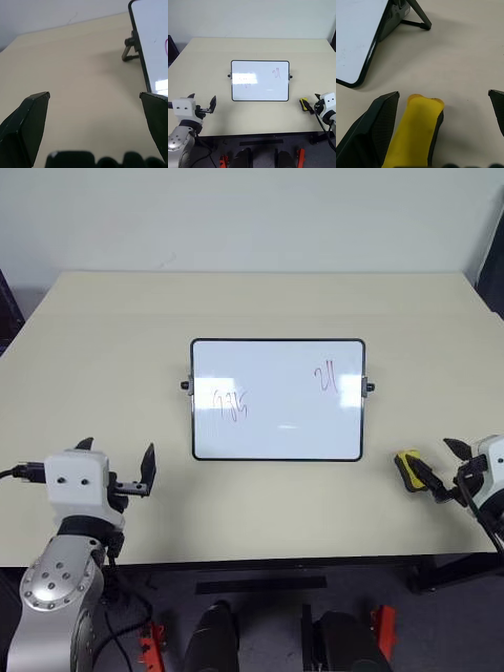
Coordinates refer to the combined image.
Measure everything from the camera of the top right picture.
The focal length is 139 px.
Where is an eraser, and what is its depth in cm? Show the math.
Location: (413, 129)
Endpoints: (396, 129), (436, 140)
Span in pixels = sqrt((436 - 396)**2 + (140 - 129)**2) = 41 px
True span ~ 3.6 cm
Depth = focal length * true span / span in pixels = 139 * 3.6 / 41 = 12.2 cm
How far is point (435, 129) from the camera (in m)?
0.120
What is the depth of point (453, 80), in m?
0.168
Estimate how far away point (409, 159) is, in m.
0.103
